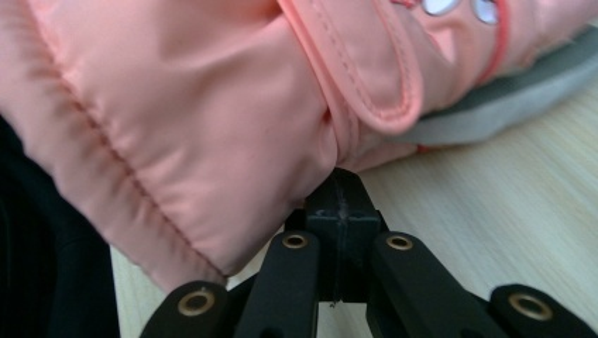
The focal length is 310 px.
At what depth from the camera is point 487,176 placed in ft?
0.416

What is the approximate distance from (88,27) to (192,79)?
0.082 ft

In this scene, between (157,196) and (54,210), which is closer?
(157,196)

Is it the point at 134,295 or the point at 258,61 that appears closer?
the point at 258,61

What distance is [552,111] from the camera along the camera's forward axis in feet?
0.438

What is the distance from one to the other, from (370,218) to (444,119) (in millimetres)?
68

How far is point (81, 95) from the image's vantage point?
0.220 ft

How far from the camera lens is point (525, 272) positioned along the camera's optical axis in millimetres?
110

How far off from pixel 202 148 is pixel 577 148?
5.81 inches

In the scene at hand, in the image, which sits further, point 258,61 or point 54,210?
point 54,210

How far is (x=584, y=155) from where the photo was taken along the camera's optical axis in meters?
0.123

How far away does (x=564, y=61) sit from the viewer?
126 millimetres

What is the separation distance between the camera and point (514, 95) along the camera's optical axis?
128 mm

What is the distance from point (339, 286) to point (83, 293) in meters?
0.232

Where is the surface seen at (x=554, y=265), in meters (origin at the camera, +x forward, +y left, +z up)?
(0.110, -0.093, -0.035)

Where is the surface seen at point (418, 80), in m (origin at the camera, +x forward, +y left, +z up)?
(0.081, -0.032, 0.024)

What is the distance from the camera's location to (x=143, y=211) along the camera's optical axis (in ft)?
0.239
